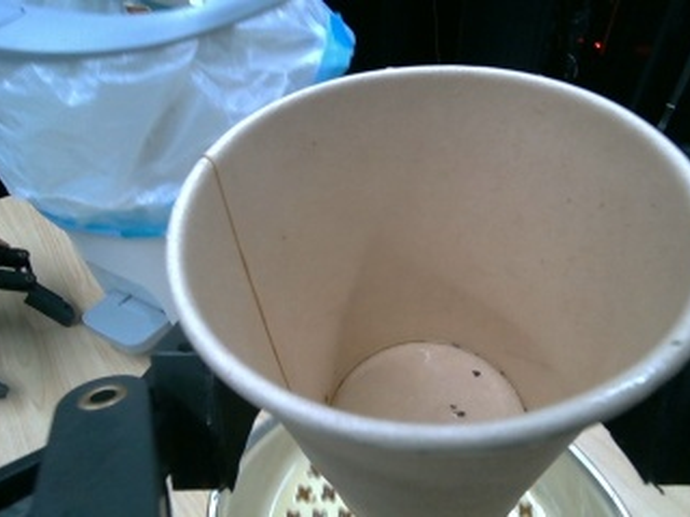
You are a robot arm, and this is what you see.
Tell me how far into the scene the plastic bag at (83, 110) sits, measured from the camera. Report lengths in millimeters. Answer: about 236 millimeters
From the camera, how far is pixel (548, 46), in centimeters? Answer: about 164.9 centimeters
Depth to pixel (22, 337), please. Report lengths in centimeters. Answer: about 41.5 centimeters
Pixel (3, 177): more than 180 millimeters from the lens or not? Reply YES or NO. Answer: YES
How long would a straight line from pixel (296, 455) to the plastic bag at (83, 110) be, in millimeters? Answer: about 194 millimeters
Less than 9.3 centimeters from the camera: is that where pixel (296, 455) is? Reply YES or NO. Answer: NO
